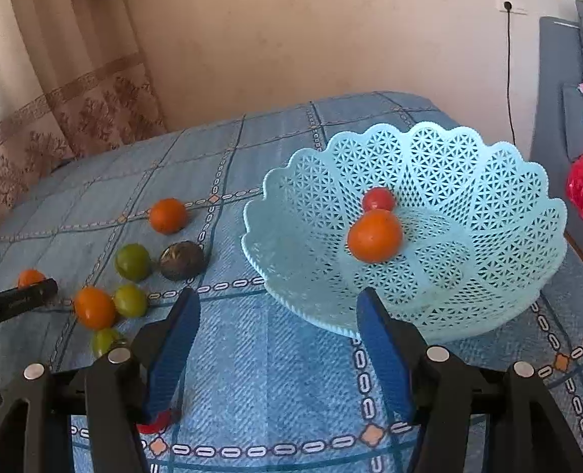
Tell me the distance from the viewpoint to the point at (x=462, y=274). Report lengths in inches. It's 7.5 in away.
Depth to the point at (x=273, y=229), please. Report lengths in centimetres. Maybe 21.5 cm.
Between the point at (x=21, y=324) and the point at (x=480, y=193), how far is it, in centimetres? 46.4 cm or so.
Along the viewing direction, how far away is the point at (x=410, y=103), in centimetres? I'd estimate 42.8 cm.
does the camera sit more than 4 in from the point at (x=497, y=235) yes
